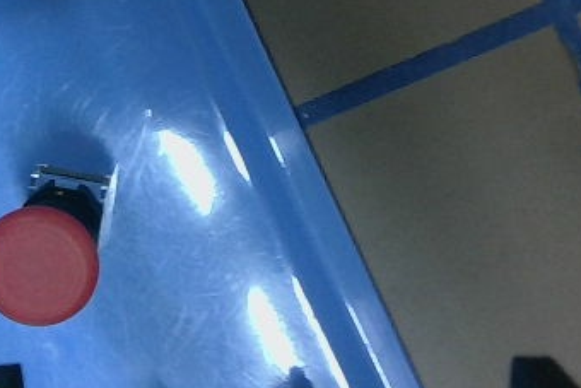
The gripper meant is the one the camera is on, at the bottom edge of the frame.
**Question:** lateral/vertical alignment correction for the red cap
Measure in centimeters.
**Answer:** left: 6.1 / up: 0.1

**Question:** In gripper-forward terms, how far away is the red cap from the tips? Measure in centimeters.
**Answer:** 7.5

